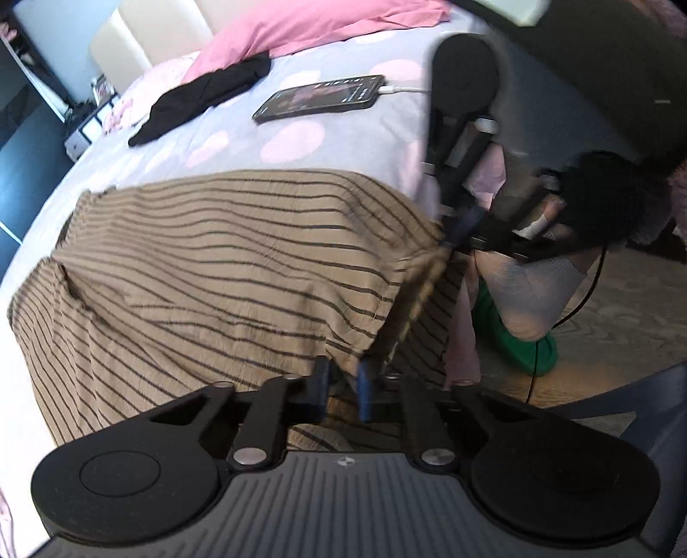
Which object has the greater depth, pixel <273, 125> or pixel <301, 24>?
=> Farther: pixel <301, 24>
How far into the scene is pixel <200, 432>, counting from the camera?
=> The camera is 6.3 cm from pixel <200, 432>.
Give me the depth of pixel <397, 400>.
=> Approximately 9.2 cm.
